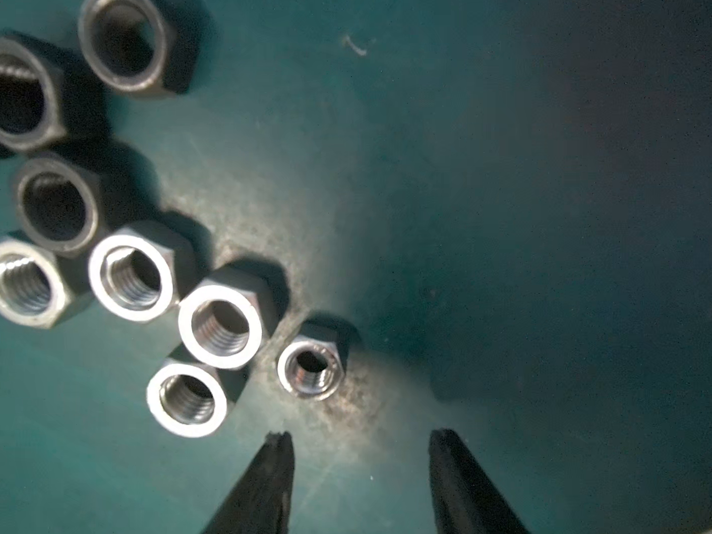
**Can you estimate how wide the silver nut at pixel (140, 279) actually is in centimetres? Tell me briefly.**
2.8 centimetres

**Estimate the camera's range to the black nut at pixel (33, 95). In centimetres, please. Tell me briefly.**
About 8.6 centimetres from the camera.

**distance the black nut at pixel (33, 95) and the silver nut at pixel (140, 279)
In centimetres, please. Tell me briefly.**
roughly 5.0 centimetres

